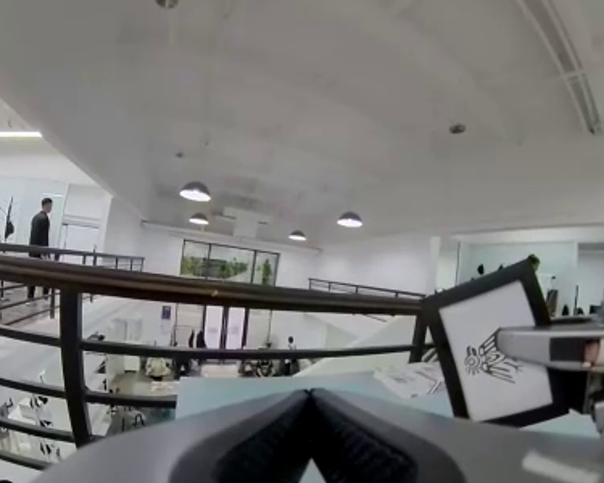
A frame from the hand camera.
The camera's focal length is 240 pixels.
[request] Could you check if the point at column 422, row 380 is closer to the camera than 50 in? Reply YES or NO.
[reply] YES
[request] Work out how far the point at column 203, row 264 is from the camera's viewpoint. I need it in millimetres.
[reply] around 6483 mm
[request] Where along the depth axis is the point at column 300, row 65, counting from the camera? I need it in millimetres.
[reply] around 2720 mm
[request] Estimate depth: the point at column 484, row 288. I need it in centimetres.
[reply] around 19.1 cm
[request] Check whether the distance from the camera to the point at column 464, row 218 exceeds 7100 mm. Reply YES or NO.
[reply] NO
